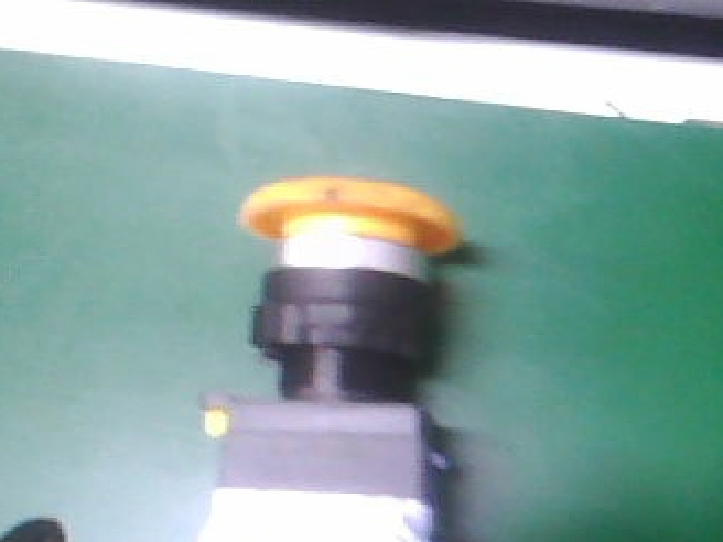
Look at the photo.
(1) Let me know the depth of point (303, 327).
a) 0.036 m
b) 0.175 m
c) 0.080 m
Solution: b
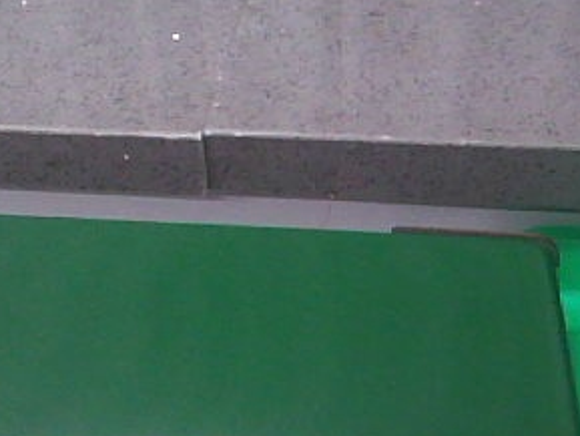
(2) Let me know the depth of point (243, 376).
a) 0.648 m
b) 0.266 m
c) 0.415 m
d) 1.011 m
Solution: c
